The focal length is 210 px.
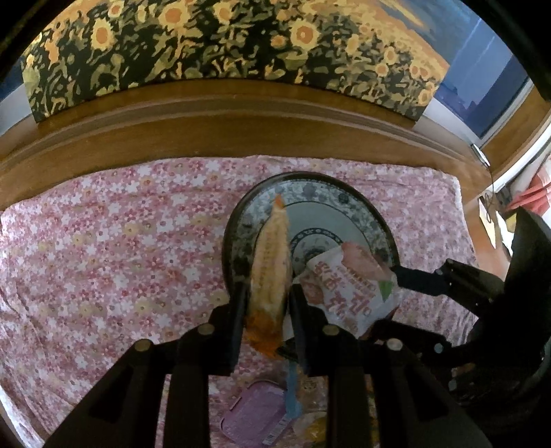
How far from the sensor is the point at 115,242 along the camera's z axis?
0.474ft

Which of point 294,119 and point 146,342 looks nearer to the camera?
point 146,342

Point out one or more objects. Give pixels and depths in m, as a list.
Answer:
- pink lidded box (255, 414): 0.108 m
- wooden headboard (241, 117): 0.151 m
- yellow-orange wafer snack packet (272, 262): 0.125 m
- blue-and-white patterned plate (362, 210): 0.210 m
- white-and-pink pouch (348, 283): 0.140 m

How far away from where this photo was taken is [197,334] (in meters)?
0.08

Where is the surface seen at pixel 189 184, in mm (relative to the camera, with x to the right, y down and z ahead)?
(-67, -44, 172)

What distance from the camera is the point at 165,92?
131 millimetres

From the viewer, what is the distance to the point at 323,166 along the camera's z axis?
21.1cm

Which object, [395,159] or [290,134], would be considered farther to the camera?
[395,159]

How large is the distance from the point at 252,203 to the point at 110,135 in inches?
5.53

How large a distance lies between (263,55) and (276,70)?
2.1 centimetres

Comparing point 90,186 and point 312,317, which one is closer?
point 312,317

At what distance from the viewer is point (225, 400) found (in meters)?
0.12

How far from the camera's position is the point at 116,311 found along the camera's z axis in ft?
0.42

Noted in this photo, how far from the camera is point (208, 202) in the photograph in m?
0.18

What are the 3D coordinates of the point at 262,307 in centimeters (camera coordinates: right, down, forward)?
(-0.2, 3.7, 10.4)

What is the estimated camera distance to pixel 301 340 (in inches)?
3.17

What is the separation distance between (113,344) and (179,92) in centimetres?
21.0

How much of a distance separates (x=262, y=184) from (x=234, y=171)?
29mm
